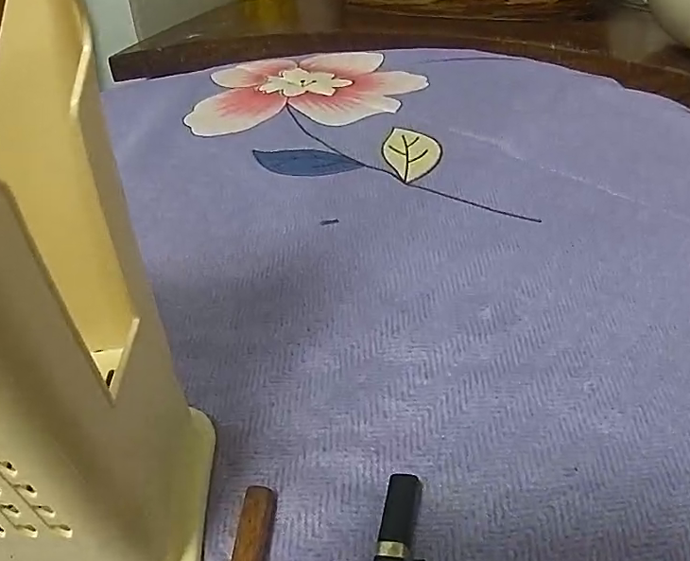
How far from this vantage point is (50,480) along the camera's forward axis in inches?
3.42

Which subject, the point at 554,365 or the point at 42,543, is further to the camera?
the point at 554,365

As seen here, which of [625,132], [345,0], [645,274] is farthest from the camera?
[345,0]

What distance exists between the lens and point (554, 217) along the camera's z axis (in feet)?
0.748

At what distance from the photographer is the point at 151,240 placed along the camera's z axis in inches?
9.81

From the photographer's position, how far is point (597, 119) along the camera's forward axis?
0.309 metres

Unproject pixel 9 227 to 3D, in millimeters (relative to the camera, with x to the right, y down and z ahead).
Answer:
(-45, -10, 70)

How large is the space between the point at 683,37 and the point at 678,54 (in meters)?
0.022

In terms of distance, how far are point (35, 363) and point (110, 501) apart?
0.120ft

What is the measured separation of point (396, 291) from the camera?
0.652ft

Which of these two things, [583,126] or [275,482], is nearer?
[275,482]

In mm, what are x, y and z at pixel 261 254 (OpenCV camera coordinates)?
(-33, -11, 228)

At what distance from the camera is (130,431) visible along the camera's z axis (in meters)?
0.107

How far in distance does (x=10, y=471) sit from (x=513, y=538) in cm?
10.9

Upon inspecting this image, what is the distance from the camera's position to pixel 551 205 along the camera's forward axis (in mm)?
235

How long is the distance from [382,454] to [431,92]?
0.275 meters

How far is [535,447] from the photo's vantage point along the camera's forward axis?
0.141 meters

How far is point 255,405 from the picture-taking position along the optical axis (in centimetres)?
16.6

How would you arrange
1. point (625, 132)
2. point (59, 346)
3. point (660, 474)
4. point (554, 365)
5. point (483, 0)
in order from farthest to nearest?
point (483, 0) → point (625, 132) → point (554, 365) → point (660, 474) → point (59, 346)

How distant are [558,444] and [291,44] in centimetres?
54.1

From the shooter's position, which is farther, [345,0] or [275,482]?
[345,0]

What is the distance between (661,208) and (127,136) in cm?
30.8

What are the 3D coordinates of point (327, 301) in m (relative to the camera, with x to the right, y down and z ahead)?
(-0.006, 0.007, 0.199)
